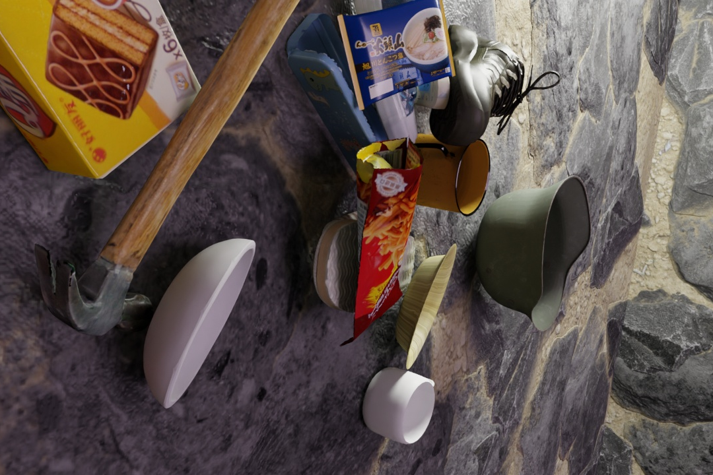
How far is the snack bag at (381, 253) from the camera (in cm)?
64.6
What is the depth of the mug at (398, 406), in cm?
84.8
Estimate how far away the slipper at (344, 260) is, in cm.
72.9
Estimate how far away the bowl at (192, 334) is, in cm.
49.7
